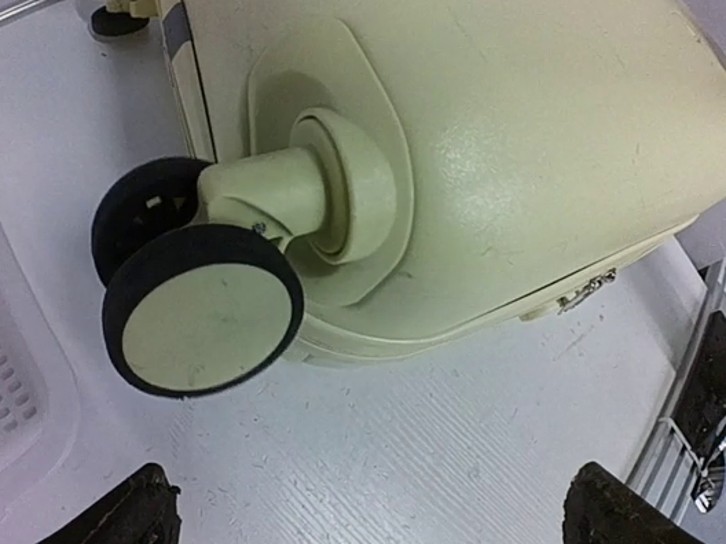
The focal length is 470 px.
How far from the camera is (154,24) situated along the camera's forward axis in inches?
14.20

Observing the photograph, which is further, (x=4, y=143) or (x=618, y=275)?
(x=618, y=275)

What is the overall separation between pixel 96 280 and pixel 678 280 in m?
0.613

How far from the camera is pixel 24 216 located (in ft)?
0.883

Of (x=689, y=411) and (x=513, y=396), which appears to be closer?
(x=513, y=396)

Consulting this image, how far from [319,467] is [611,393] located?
0.287m

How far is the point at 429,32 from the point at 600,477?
12.5 centimetres

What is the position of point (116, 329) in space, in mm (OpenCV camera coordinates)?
(-60, 14, 103)

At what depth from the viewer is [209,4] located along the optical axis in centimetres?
17.1

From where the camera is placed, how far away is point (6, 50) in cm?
29.9

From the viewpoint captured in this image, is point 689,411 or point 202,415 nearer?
point 202,415

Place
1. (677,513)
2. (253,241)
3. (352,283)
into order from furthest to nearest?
(677,513)
(352,283)
(253,241)

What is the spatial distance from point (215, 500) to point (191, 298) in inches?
8.16

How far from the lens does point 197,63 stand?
0.195 m

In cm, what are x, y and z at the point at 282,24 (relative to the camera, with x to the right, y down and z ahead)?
(-2.6, -7.7, 13.2)

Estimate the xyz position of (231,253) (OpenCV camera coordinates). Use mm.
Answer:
(-31, -4, 107)

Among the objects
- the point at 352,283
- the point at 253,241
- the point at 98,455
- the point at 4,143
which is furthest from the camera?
the point at 4,143

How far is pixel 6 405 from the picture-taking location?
227mm

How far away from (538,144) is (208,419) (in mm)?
245

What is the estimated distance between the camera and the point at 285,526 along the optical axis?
26.6cm

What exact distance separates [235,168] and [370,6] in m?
0.063

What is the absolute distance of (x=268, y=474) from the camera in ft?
0.903

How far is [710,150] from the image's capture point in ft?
0.609
